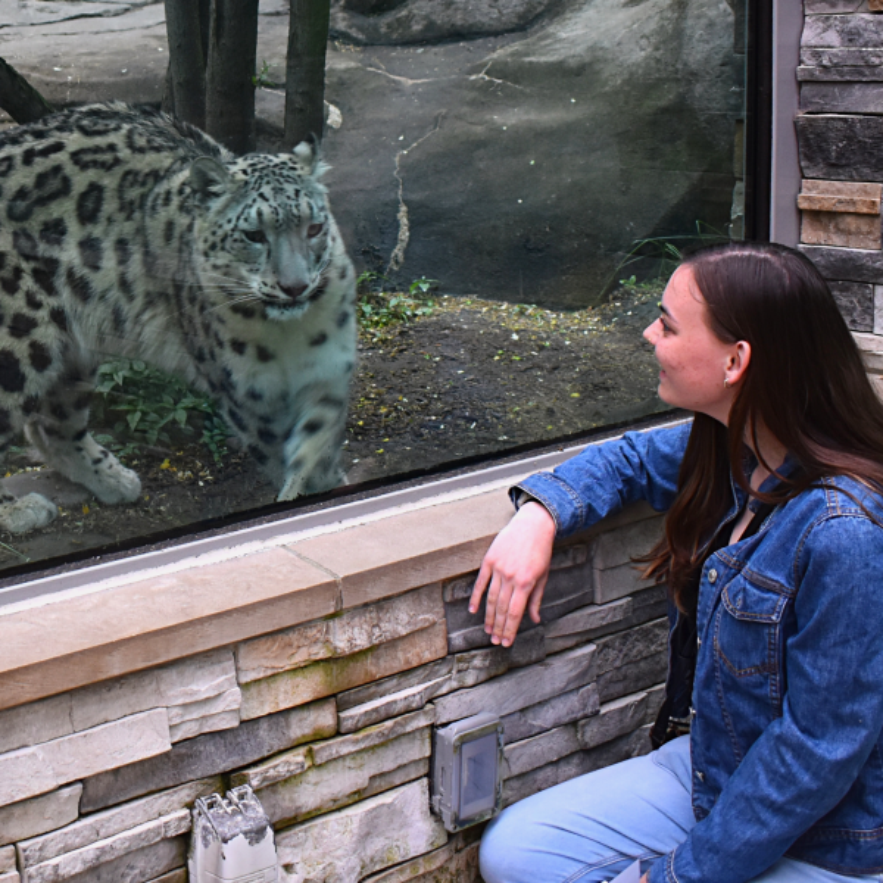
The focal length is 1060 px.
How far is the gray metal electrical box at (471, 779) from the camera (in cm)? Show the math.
Endpoints: (468, 717), (464, 827)
Real span ≈ 23.7 cm
Span in pixels = sqrt((468 - 464)^2 + (827 - 717)^2) = 110 px
Depth = focal length * real span / span in pixels = 1060 * 23.7 / 110 = 228.4 cm
